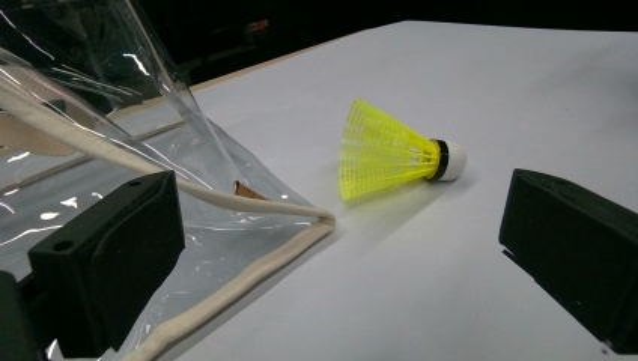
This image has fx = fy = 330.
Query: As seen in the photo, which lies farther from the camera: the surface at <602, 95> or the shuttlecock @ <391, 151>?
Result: The surface at <602, 95>
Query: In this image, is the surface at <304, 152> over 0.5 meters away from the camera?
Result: Nope
